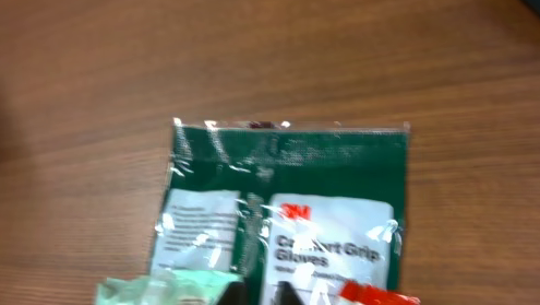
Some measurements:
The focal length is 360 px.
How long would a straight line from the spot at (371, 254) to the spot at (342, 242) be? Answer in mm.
Around 15 millimetres.
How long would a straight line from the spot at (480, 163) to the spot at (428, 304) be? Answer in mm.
Around 73 millimetres.
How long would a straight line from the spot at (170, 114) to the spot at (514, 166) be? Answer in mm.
Around 208 millimetres.
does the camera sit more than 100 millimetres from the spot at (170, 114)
Yep.
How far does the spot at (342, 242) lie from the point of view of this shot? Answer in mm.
Around 179 millimetres.
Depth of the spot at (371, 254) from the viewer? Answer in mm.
Around 174 millimetres.
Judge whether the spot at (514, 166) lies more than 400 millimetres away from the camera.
Nope.
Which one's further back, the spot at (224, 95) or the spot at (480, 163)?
The spot at (224, 95).
